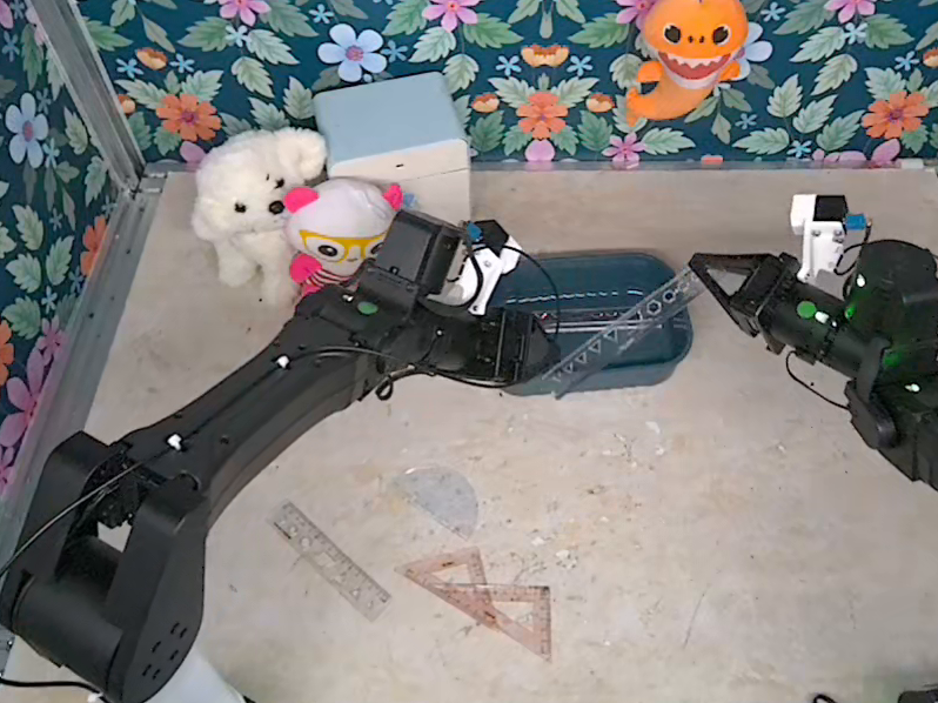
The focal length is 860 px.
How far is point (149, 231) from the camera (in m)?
1.165
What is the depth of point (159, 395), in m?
1.006
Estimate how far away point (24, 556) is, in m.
0.467
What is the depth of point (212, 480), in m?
0.483
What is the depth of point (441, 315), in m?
0.742
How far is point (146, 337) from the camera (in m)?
1.059
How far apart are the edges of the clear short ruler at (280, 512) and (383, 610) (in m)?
0.150
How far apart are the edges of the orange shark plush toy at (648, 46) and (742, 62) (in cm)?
11.2
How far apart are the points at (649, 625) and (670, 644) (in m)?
0.025
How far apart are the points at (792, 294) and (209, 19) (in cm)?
77.4
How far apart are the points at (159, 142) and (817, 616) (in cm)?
102.8
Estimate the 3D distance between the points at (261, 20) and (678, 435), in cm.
71.4
